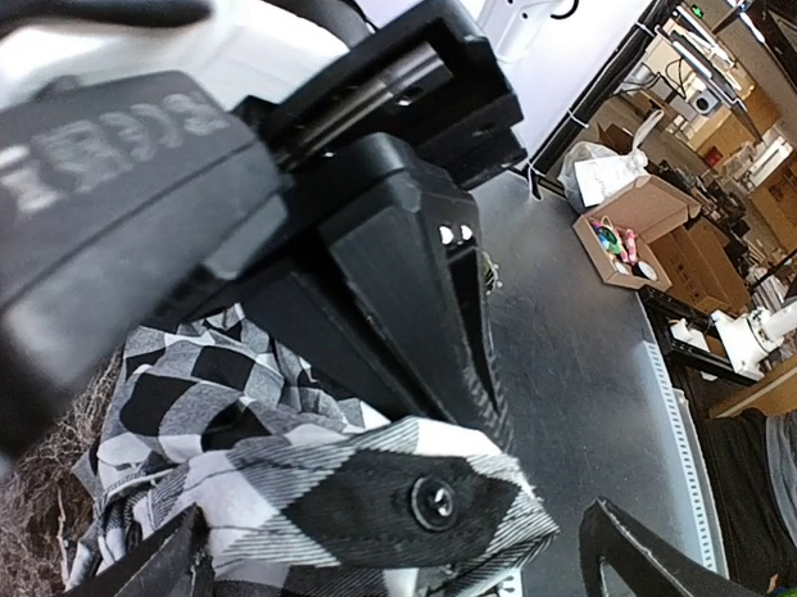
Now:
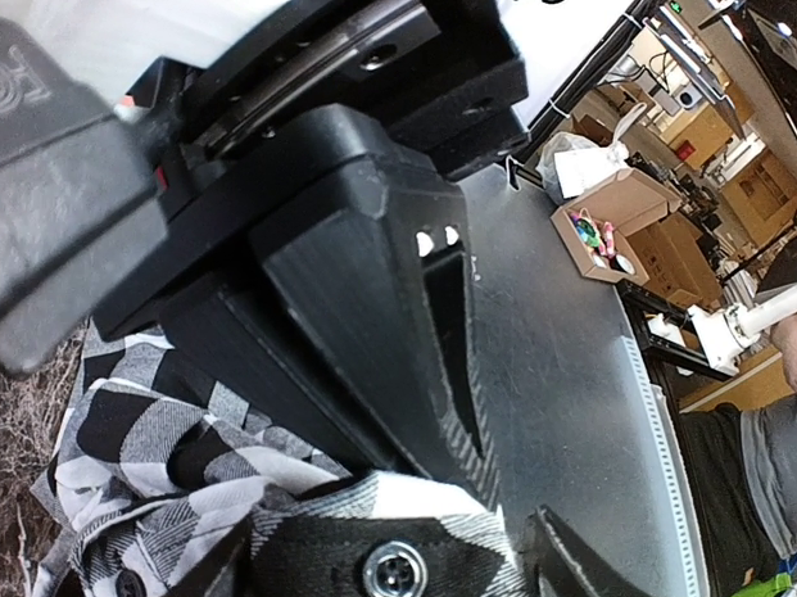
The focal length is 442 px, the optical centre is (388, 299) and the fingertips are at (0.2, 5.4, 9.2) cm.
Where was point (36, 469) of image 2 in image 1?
[78, 456]
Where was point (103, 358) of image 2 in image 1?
[144, 357]
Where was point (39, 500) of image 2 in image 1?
[80, 479]
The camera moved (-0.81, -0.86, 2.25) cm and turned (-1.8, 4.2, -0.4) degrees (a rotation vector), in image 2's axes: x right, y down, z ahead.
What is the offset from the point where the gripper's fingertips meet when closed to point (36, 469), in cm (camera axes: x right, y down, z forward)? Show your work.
Match in image 1: (78, 456)
Lens distortion: too large to triangulate
Depth ≈ 20.4 cm
Right of the camera ≈ -22.5 cm
Down from the camera ≈ 10.8 cm
Offset = (right, down, depth) − fingertips = (-22.5, 10.8, 20.4) − (0.2, 5.4, 9.2) = (-22.7, 5.4, 11.2) cm
If I closed now, would that point be between the fingertips? no
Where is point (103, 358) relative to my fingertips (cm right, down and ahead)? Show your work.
Match in image 1: (144, 357)
Lens distortion: too large to triangulate
Depth ≈ 25.6 cm
Right of the camera ≈ -19.5 cm
Down from the camera ≈ 4.0 cm
Offset = (right, down, depth) − fingertips = (-19.5, 4.0, 25.6) − (0.2, 5.4, 9.2) = (-19.7, -1.4, 16.4) cm
If I closed now, would that point be between the fingertips? no
